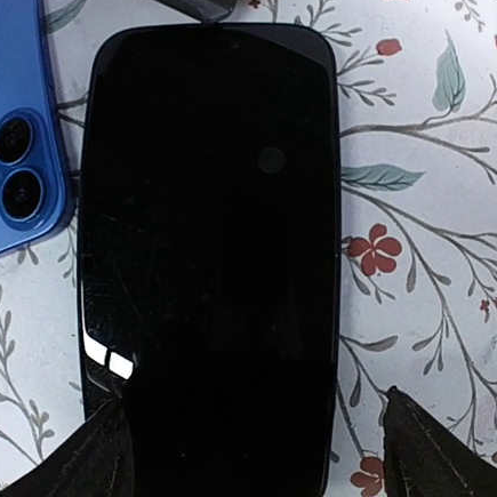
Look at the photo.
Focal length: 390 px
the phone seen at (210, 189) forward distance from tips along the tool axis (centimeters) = 3.5
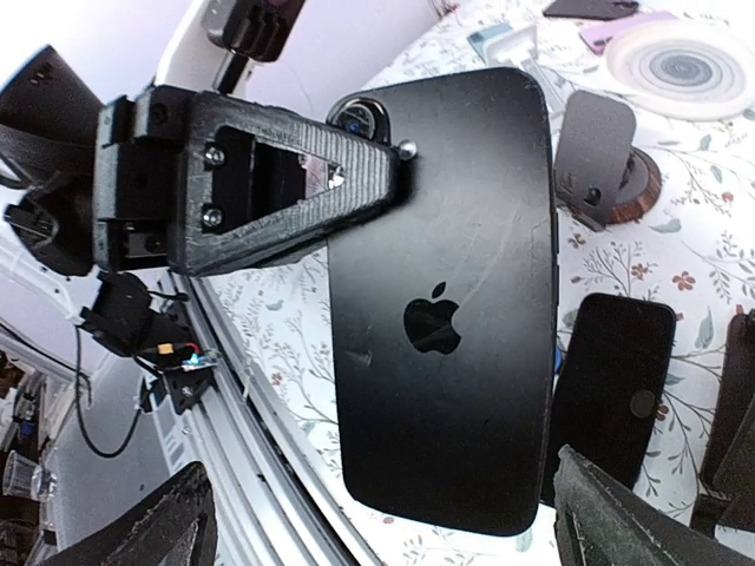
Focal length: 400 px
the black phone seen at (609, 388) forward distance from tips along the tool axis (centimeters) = 10.6
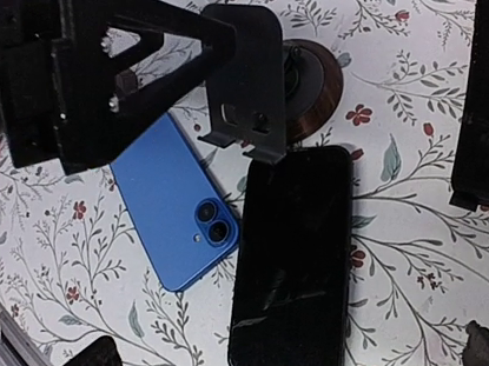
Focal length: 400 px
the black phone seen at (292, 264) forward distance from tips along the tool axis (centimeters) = 12.0
